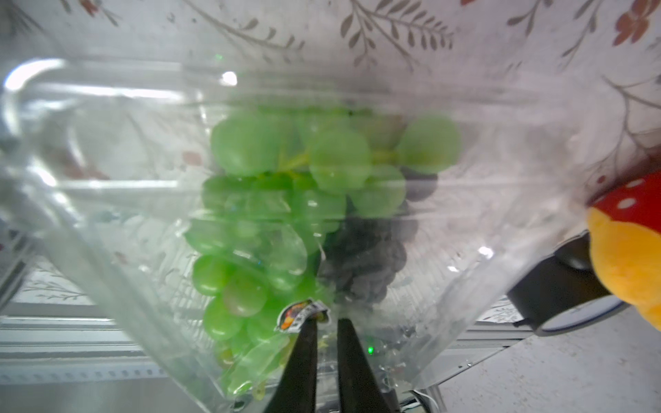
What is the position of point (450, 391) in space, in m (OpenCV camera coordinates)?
(0.250, 0.360, 0.471)

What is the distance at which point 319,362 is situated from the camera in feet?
0.793

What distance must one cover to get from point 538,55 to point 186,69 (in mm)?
142

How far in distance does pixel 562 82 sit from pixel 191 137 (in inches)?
6.65

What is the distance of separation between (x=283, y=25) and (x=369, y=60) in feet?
0.112

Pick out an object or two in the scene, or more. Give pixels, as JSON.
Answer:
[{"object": "round sticker", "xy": [302, 314]}]

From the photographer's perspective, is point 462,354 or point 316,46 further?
point 462,354

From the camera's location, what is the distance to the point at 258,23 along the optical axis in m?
0.079

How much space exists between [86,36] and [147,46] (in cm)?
1.7

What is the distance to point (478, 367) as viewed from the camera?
428 mm

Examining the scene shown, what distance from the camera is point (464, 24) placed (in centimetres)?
8.8

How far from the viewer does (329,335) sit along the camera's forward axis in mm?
208

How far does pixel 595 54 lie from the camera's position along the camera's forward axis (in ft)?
0.336

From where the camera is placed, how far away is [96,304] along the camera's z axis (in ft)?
0.532

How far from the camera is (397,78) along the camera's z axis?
0.096 meters

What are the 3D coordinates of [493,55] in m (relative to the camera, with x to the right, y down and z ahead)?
(0.069, -0.057, 0.096)

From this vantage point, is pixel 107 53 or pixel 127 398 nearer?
pixel 107 53

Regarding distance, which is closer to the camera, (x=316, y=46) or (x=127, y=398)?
(x=316, y=46)
